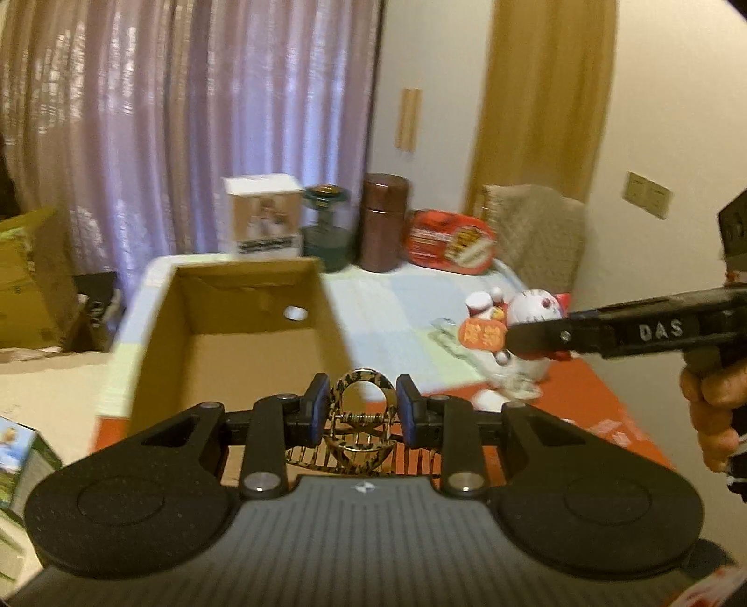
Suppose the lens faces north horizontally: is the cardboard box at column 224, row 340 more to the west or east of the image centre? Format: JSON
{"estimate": "west"}
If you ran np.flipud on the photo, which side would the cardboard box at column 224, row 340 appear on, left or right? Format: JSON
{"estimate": "left"}
